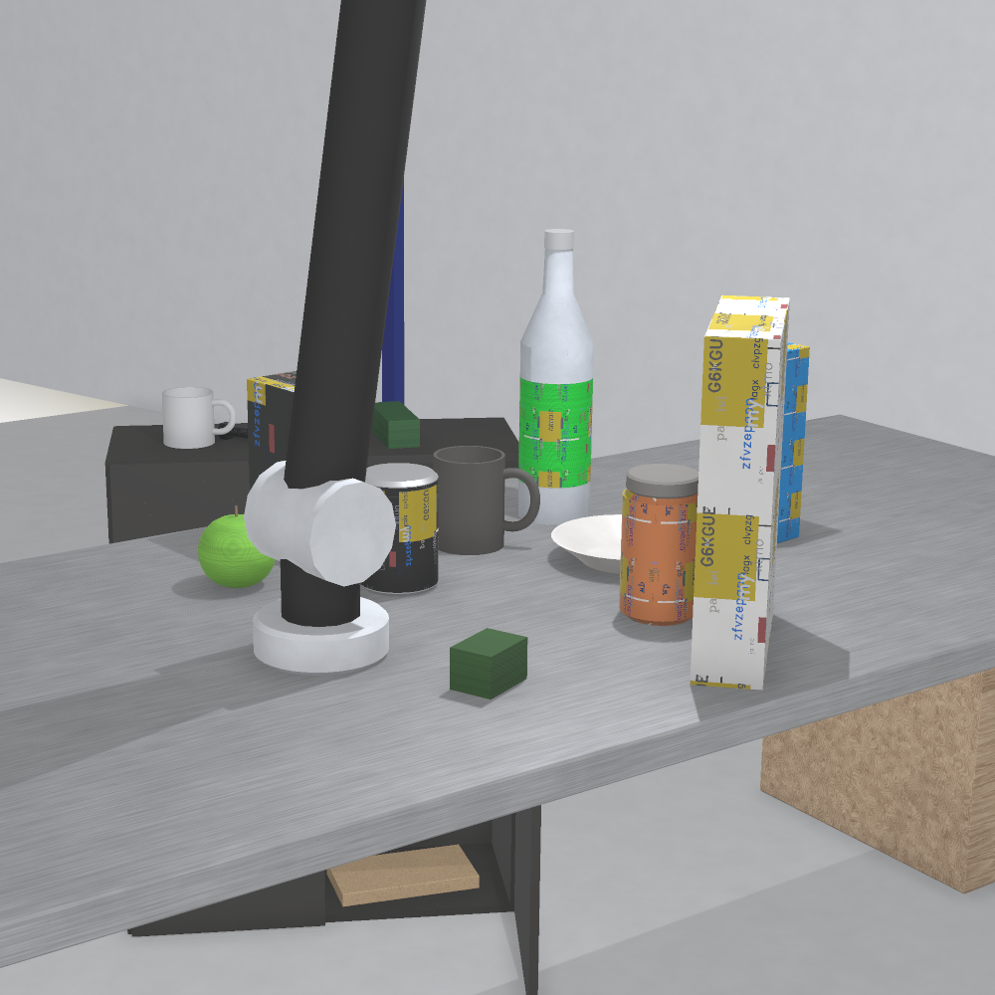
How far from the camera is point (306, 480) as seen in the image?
5.029 feet

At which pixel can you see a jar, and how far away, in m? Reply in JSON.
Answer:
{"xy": [659, 543], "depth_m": 1.648}

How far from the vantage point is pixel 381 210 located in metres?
1.502

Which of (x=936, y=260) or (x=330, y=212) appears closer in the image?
(x=330, y=212)

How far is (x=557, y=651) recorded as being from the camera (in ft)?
5.283

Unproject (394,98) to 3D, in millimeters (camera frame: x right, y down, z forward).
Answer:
(-81, -314, 1486)

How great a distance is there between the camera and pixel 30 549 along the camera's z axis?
4992mm

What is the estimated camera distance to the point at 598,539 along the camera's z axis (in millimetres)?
1895

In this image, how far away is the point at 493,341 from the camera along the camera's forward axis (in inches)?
219.07

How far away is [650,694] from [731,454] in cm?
20.5

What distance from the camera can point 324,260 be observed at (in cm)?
150.7

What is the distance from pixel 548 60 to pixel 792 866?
8.893 ft

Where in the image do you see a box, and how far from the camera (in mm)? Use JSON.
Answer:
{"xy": [738, 491], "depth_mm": 1486}

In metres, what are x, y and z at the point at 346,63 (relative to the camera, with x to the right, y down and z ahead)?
(-0.118, -0.341, 1.483)

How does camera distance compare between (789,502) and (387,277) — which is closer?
(387,277)

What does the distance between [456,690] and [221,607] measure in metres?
0.293

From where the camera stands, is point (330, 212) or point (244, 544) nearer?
point (330, 212)

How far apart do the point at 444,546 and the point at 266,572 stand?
204mm

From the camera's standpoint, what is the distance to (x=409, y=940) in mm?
3027
